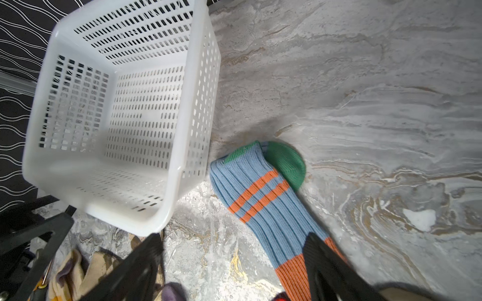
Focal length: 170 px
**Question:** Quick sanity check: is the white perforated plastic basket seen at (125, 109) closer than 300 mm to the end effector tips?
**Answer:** no

